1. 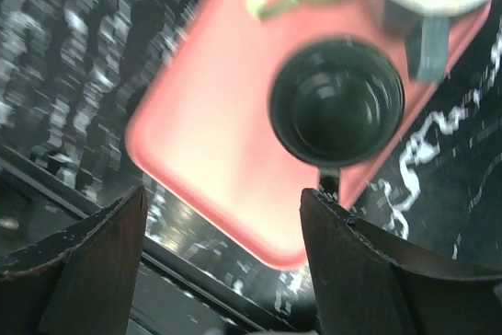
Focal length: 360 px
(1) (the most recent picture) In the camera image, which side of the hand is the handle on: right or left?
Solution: right
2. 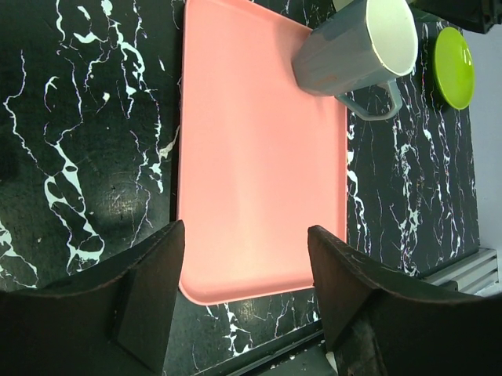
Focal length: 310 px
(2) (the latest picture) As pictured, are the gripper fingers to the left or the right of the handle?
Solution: left
